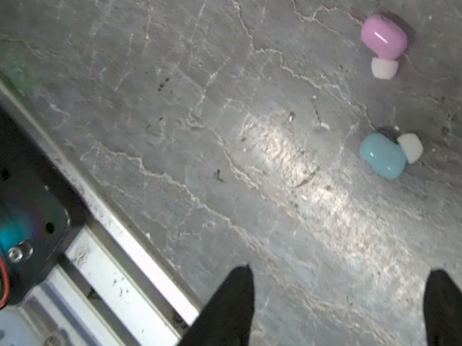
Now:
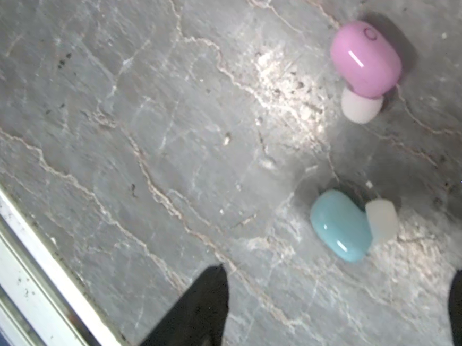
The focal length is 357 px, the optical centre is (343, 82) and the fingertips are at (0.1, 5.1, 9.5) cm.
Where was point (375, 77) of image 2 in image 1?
[392, 44]
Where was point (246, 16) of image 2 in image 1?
[299, 28]
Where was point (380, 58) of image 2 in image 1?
[394, 32]
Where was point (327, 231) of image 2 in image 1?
[373, 157]
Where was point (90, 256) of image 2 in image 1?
[180, 241]
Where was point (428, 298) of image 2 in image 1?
[452, 205]
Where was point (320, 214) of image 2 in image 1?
[367, 148]
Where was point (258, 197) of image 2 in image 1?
[317, 157]
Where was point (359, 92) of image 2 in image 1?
[383, 57]
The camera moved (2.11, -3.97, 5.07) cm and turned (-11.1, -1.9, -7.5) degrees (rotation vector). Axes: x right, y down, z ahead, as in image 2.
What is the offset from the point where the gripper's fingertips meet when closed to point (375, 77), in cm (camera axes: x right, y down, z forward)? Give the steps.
Same point in image 1: (392, 44)
Lens distortion: small
With the camera's turn undone = (392, 44) rotated by (11.1, 1.9, 7.5) degrees = (416, -21)
Disparity in y = -21 - 77 = -98 px
Pixels from centre = -21 - 82 = -103 px
Depth = (focal length · move down - pixels from centre · move ahead) / disparity = (357 · (-3.97) - (-103) · 5.07) / (-98) = (-1417.29 - (-522.21)) / (-98) = -895.08 / (-98) = 9.1 cm
Right of the camera = (x - centre x) · depth / focal length = (375 - 343) · 9.1 / 357 = 0.8 cm
Down from the camera = (y - centre y) · depth / focal length = (77 - 82) · 9.1 / 357 = -0.1 cm
From the fingertips = (right, down, depth) - fingertips = (0.8, -0.1, 9.1) - (0.1, 5.1, 9.5) = (0.7, -5.2, -0.4) cm
Between the fingers? no
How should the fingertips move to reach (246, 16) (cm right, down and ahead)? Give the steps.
Same point in image 1: (299, 28)
Lens distortion: small
With the camera's turn undone = (299, 28) rotated by (11.1, 1.9, 7.5) degrees = (321, -50)
Disparity in x = 321 - 246 = 75 px
Pixels from centre = 321 - 343 = -22 px
Depth = (focal length · move right - pixels from centre · move ahead) / disparity = (357 · 2.11 - (-22) · 5.07) / 75 = (753.27 - (-111.54)) / 75 = 864.81 / 75 = 11.5 cm
Right of the camera = (x - centre x) · depth / focal length = (246 - 343) · 11.5 / 357 = -3.1 cm
Down from the camera = (y - centre y) · depth / focal length = (16 - 82) · 11.5 / 357 = -2.1 cm
From the fingertips = (right, down, depth) - fingertips = (-3.1, -2.1, 11.5) - (0.1, 5.1, 9.5) = (-3.2, -7.2, 2.0) cm
Between the fingers? no
